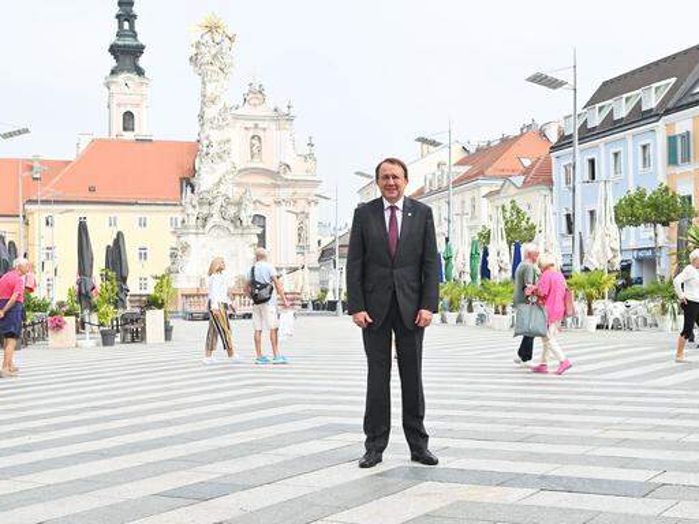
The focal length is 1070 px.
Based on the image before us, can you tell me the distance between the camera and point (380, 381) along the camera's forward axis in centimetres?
748

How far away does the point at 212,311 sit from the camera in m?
18.0

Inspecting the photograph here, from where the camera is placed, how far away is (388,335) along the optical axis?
24.6ft

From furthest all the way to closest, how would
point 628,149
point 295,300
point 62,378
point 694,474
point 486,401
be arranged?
point 295,300 → point 628,149 → point 62,378 → point 486,401 → point 694,474

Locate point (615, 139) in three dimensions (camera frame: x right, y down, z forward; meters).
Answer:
(13.97, -6.43, 56.04)

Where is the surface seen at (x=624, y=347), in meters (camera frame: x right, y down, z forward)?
(5.24, 1.62, 20.27)

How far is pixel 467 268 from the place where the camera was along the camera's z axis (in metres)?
43.5

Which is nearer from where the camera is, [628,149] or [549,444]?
[549,444]

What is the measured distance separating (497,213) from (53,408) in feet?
113

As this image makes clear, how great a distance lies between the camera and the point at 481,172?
253ft

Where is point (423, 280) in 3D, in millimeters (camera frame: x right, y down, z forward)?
(517, 128, 7437)

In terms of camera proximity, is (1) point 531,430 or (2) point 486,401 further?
(2) point 486,401

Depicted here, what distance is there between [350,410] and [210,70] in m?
62.4

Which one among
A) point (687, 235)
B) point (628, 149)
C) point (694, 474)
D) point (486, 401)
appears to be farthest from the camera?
point (628, 149)

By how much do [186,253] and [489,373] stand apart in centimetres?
5764

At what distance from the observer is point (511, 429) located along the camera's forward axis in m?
8.95

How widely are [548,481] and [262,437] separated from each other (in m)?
2.89

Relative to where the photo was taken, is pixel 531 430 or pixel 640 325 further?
pixel 640 325

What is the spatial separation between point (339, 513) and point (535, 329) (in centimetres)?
929

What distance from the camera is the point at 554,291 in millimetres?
14896

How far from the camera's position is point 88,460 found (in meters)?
7.72

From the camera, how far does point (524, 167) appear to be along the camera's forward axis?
7671 cm

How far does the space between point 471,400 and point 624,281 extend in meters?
32.7
